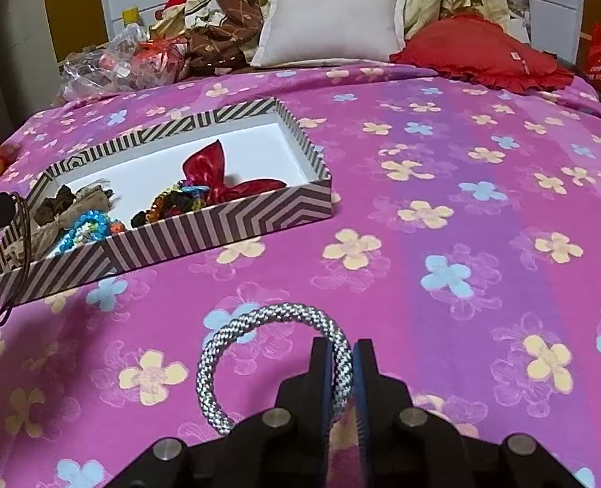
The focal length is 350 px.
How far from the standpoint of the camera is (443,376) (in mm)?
166

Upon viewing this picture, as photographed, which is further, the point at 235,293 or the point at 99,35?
the point at 99,35

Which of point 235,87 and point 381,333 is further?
point 235,87

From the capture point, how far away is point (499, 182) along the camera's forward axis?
29.9 centimetres

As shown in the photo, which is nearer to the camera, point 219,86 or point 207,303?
point 207,303

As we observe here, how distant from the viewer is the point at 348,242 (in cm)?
25.5

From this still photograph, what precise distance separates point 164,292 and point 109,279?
0.061 m

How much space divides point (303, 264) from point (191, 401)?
118 millimetres

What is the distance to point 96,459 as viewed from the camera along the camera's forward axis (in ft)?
0.473

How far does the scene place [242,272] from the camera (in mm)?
244

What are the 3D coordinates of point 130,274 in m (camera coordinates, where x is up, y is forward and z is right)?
(-0.023, 0.255, -0.136)

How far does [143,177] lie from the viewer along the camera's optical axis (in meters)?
0.371

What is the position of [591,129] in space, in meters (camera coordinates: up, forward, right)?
(0.201, 0.413, 0.479)

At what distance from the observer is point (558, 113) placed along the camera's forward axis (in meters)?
0.460

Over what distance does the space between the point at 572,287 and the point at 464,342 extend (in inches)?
4.11

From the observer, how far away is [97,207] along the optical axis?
317 millimetres

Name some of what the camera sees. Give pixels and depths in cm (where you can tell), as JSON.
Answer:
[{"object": "silver braided ring", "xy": [235, 331]}, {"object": "pink floral bedspread", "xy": [524, 239], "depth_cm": 23.6}]

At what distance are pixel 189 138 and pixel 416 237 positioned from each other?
0.314 meters
